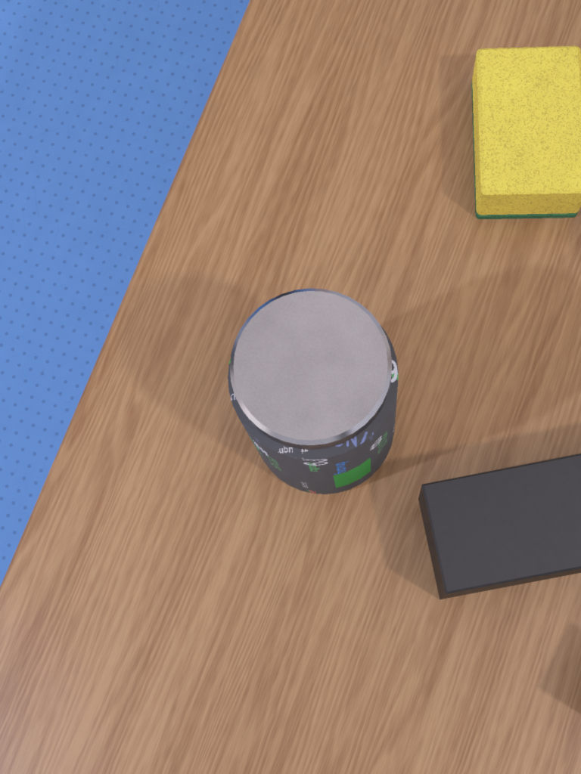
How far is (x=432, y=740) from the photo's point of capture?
60.6 centimetres

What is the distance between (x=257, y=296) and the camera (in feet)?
2.214

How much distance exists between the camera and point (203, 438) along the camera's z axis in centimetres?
65.6

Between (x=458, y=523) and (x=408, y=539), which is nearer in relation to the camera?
(x=458, y=523)

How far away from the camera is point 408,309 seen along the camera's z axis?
26.21 inches

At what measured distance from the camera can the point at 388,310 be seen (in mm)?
666

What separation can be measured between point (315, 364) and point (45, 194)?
122.9cm

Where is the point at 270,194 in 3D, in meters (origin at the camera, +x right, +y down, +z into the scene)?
(-0.013, -0.120, 0.690)

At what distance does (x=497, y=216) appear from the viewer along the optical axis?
670 mm

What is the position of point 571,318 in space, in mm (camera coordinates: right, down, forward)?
(167, -41, 657)

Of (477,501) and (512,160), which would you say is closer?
(477,501)

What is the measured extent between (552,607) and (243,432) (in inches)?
7.98

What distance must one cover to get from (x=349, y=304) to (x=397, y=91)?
237mm

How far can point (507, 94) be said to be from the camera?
2.135ft

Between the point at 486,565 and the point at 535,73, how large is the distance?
292mm

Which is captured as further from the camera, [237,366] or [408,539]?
[408,539]

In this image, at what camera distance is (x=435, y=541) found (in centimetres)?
57.5
